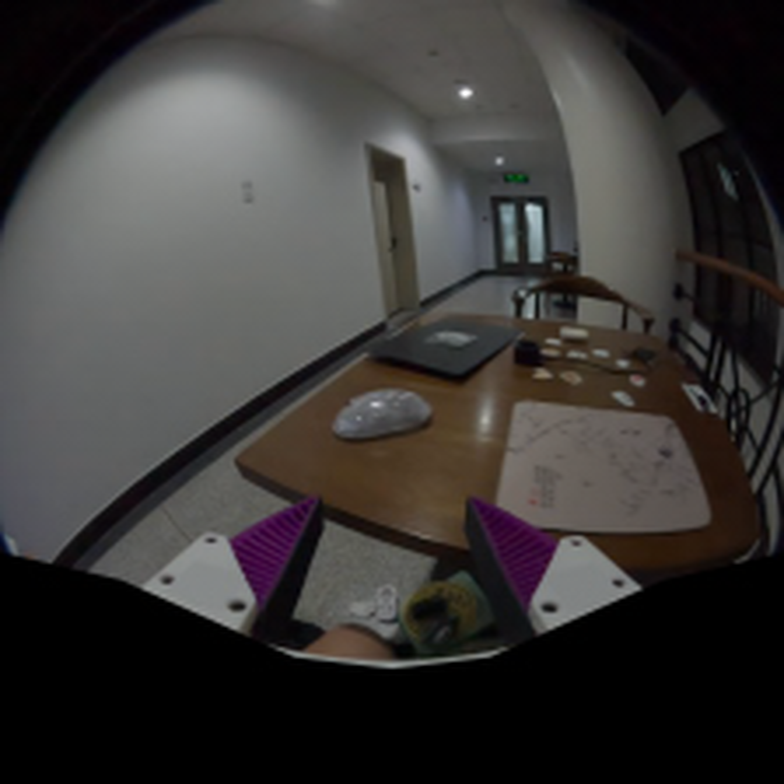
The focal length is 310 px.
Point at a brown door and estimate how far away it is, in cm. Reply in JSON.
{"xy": [397, 232], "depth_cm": 353.4}
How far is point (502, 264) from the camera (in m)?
6.32
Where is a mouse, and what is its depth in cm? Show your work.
Position in the image: (383, 414)
Edges: (337, 414), (432, 414)
Span in pixels = 432 - 337 = 95 px
True span ≈ 11.6 cm
Distance = focal length * true span / span in pixels = 310 * 11.6 / 95 = 37.9 cm
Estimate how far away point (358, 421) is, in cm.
36.1
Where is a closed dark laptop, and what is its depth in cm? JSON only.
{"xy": [446, 351], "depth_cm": 54.3}
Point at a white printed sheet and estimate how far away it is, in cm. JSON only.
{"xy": [603, 463], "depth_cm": 25.2}
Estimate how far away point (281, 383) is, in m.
2.11
